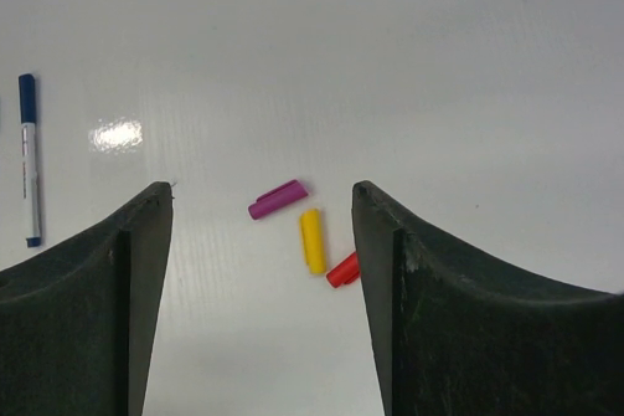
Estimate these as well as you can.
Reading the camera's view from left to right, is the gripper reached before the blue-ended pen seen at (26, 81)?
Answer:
No
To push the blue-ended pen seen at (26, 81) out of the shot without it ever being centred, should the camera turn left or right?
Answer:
Right
